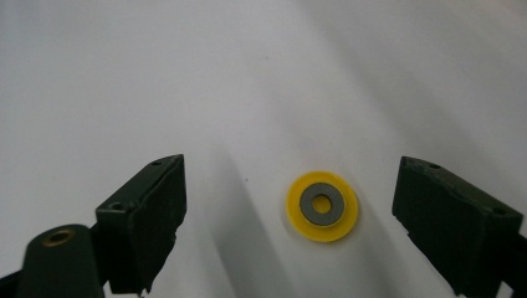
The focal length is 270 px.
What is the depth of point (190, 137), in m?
0.138
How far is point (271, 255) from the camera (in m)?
0.111
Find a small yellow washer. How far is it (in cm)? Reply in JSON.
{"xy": [326, 232], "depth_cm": 10.9}
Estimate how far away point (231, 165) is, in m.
0.130
